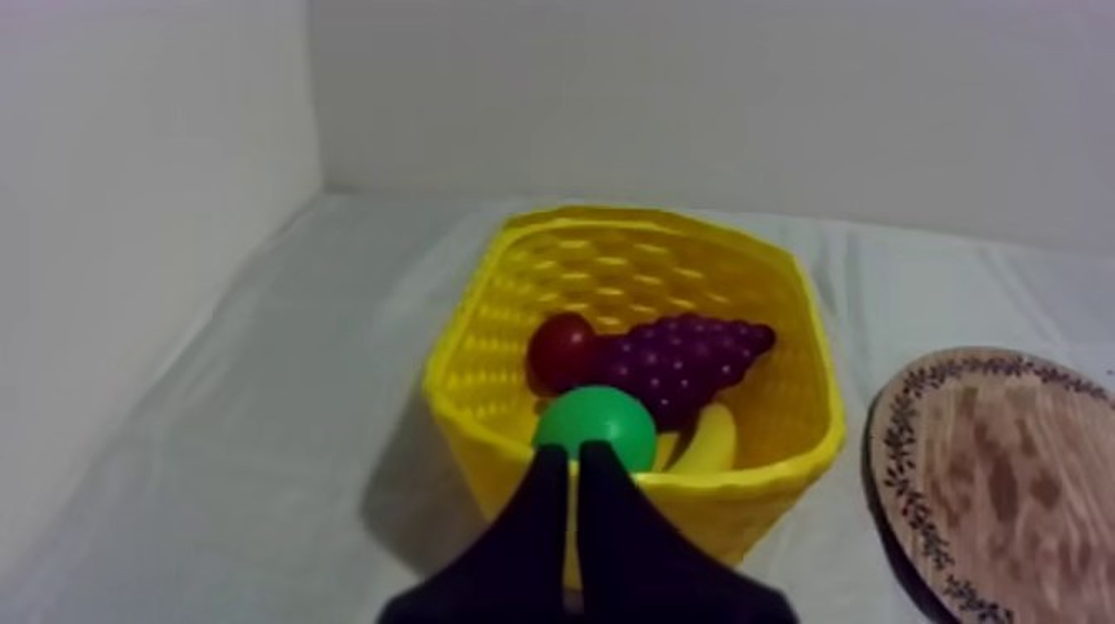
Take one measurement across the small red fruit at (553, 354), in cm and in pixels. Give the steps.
Real size ≈ 4.3 cm
Opposite edges: (526, 354), (593, 354)
Apparent size = 593 − 526 = 67 px
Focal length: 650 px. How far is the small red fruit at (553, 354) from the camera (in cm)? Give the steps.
Distance = focal length × real size / apparent size = 650 × 4.3 / 67 = 41.7 cm
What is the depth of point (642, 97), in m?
0.600
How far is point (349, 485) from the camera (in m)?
0.349
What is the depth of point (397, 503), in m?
0.339
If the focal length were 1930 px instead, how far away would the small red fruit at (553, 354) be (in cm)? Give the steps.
Distance = focal length × real size / apparent size = 1930 × 4.3 / 67 = 123.9 cm
